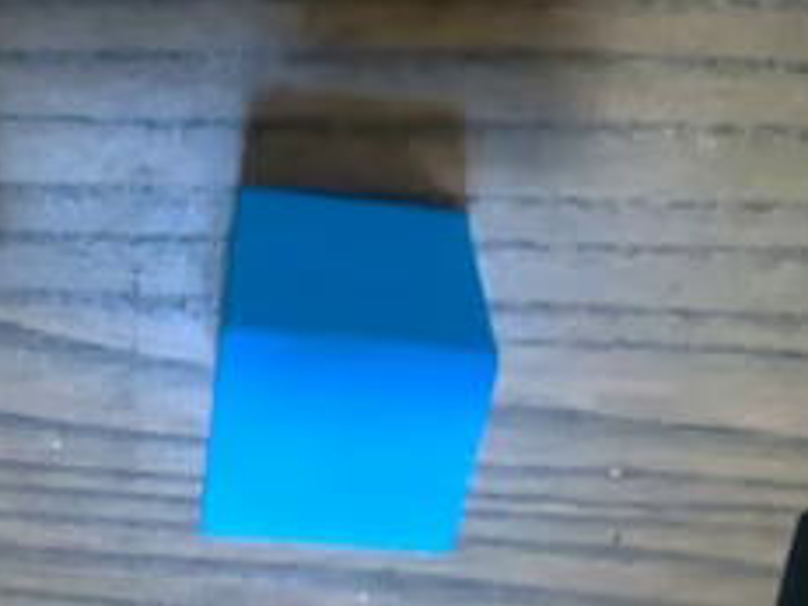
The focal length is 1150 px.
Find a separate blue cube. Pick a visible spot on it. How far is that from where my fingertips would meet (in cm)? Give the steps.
Where the fingertips would meet: at (351, 564), depth ≈ 9.9 cm
Separate blue cube: at (358, 369), depth ≈ 10.5 cm
Ahead = object depth - fingertip depth = 10.5 - 9.9 = 0.6 cm
Right of the fingertips ≈ 0.1 cm
Down from the fingertips ≈ -1.6 cm
Distance = sqrt(ahead^2 + right^2 + down^2) = sqrt(0.6^2 + 0.1^2 + (-1.6)^2) = 1.7 cm
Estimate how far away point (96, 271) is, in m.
0.129
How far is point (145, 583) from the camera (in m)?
0.153
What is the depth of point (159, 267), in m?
0.129
